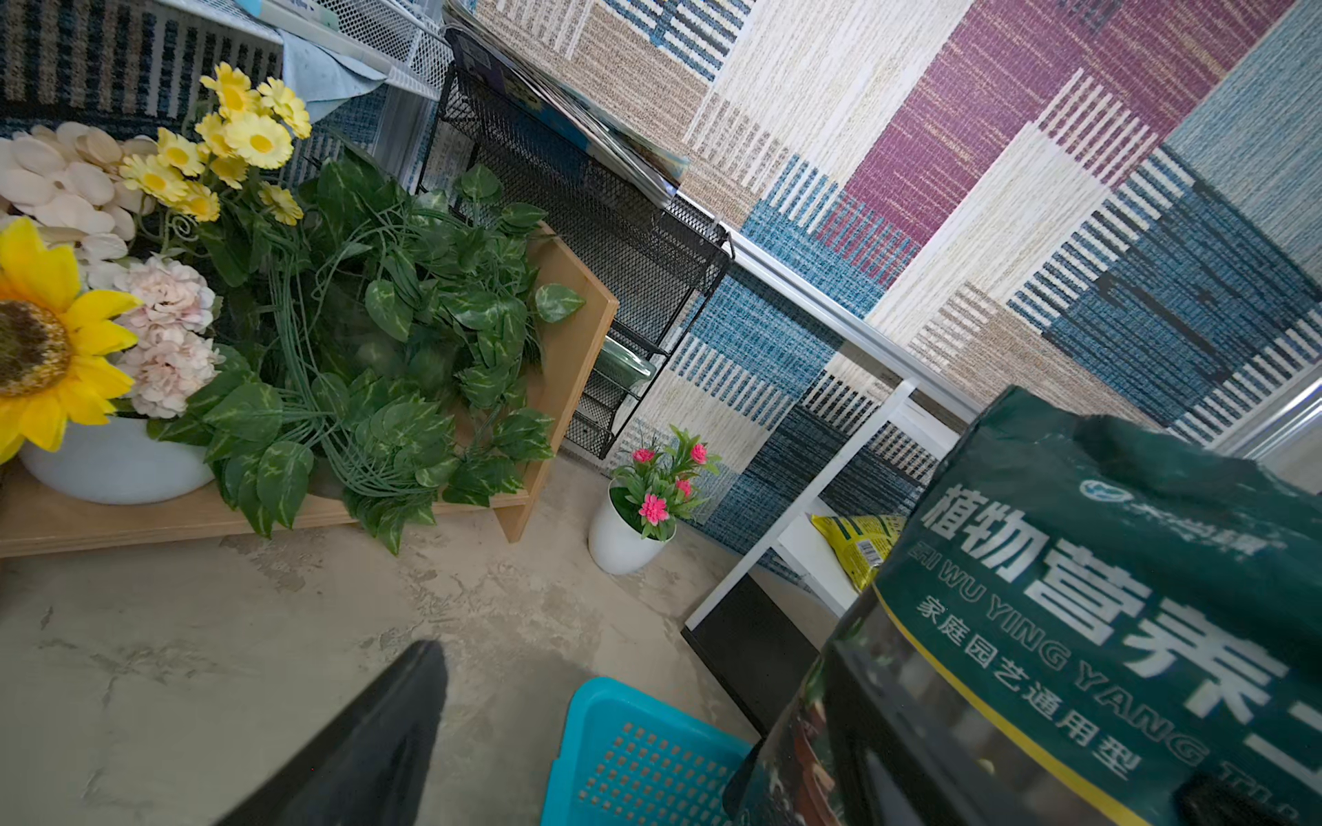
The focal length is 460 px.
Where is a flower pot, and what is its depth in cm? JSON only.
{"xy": [622, 552], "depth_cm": 55.6}
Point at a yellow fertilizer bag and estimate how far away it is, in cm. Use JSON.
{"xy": [861, 537], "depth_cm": 52.5}
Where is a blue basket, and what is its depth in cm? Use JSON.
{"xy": [644, 767], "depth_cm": 34.7}
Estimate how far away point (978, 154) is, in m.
0.55
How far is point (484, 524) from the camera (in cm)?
53.8
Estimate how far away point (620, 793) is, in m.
0.35
